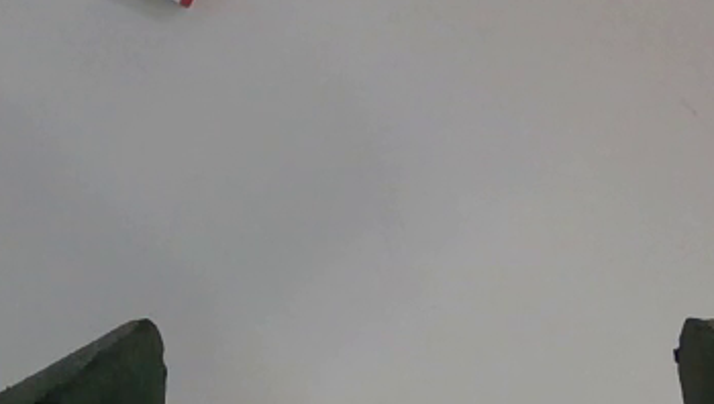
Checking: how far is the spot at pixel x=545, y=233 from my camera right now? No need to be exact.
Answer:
Around 27 cm.
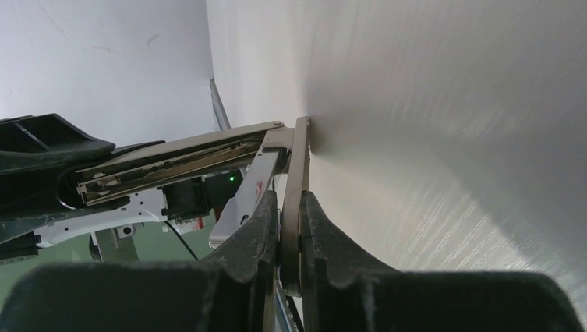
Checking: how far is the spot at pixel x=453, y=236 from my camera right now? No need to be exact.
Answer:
Around 13 cm.
